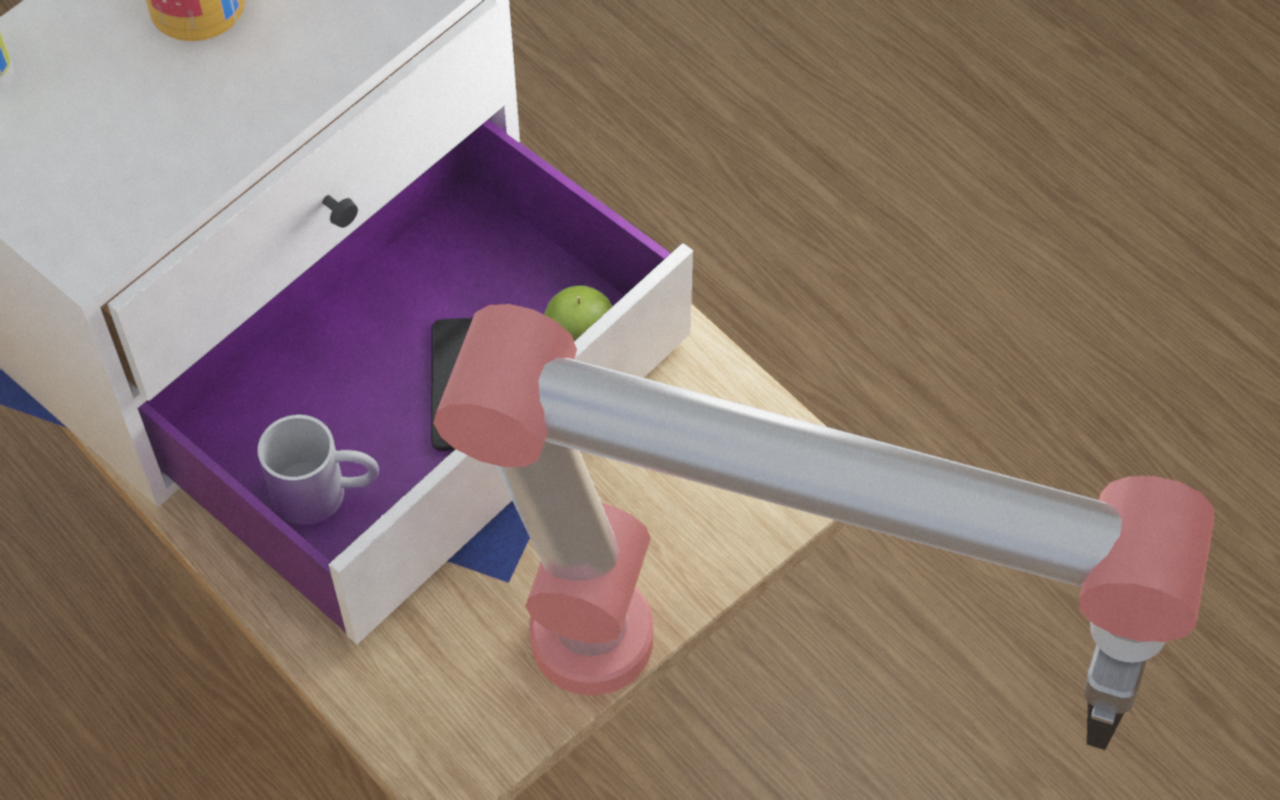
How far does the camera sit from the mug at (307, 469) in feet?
~6.9 ft.
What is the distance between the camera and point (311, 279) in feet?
~7.1 ft.
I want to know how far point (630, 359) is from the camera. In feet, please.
~6.9 ft.
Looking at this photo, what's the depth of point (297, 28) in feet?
~6.5 ft.
